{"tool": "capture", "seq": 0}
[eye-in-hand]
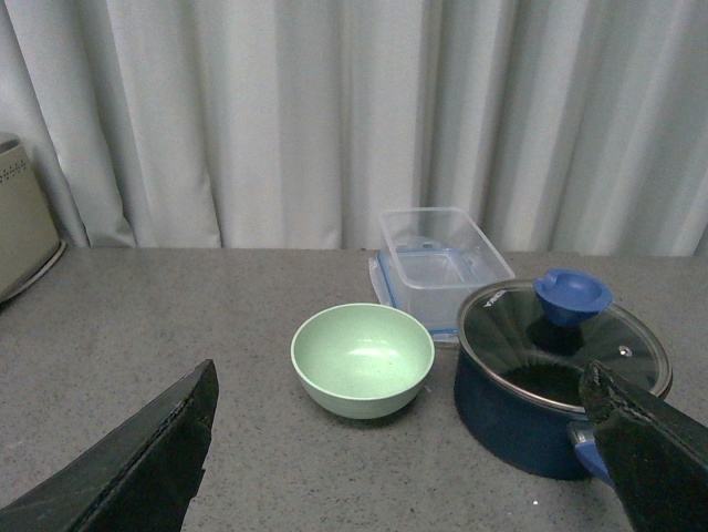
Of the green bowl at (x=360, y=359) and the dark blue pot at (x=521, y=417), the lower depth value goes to the dark blue pot.
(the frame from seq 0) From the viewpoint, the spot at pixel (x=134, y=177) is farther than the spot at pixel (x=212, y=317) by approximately 11 centimetres.
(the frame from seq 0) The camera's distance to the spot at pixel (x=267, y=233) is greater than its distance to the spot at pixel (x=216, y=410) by 28 centimetres.
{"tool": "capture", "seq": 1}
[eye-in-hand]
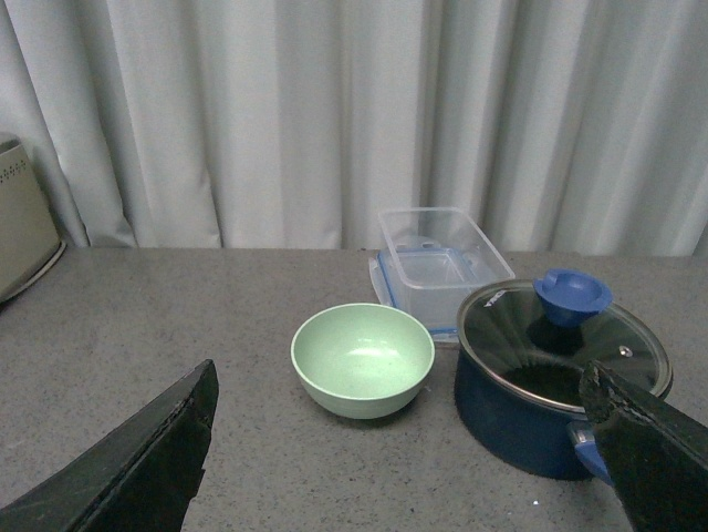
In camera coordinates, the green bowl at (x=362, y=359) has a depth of 47 centimetres.
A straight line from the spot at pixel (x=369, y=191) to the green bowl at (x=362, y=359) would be 29 centimetres long.
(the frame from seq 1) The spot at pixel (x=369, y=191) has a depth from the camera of 67 centimetres.
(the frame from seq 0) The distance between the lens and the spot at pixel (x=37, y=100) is 59 centimetres.
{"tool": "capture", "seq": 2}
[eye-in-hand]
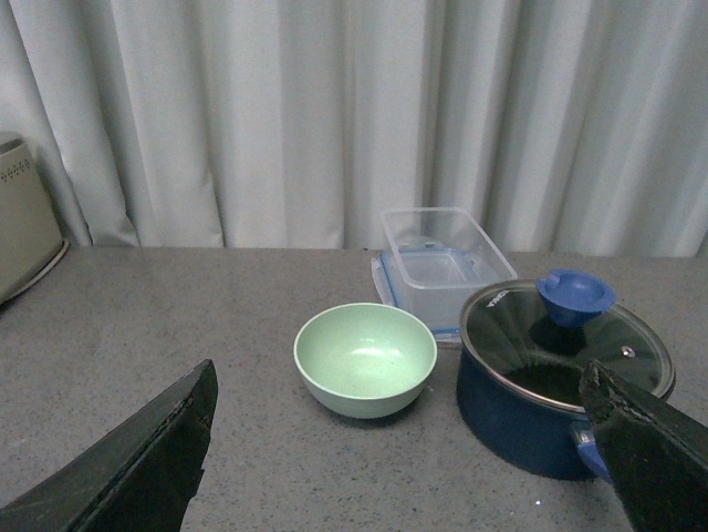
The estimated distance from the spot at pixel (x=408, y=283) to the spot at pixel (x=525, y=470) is 21 centimetres.
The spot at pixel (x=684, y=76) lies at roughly 58 centimetres from the camera.
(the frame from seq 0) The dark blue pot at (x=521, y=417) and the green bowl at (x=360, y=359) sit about 18 centimetres from each other.
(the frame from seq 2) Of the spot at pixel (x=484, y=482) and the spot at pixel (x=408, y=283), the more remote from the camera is the spot at pixel (x=408, y=283).
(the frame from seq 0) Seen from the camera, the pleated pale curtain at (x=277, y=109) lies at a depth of 59 centimetres.
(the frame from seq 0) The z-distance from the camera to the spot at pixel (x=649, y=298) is 61 centimetres.
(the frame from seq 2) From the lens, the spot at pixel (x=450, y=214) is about 68 centimetres away.
